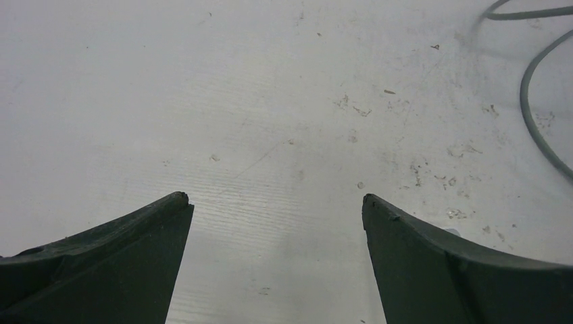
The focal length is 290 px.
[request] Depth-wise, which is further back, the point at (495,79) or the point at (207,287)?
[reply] The point at (495,79) is further away.
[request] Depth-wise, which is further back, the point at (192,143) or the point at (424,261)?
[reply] The point at (192,143) is further away.
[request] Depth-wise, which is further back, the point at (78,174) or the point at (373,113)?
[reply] The point at (373,113) is further away.
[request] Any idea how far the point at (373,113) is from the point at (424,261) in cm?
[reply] ~23.9 cm
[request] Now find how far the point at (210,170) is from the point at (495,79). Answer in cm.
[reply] ~34.1 cm
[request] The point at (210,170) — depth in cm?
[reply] Somewhere near 25.7 cm.
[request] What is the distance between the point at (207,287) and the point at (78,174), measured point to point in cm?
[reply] The distance is about 14.0 cm.
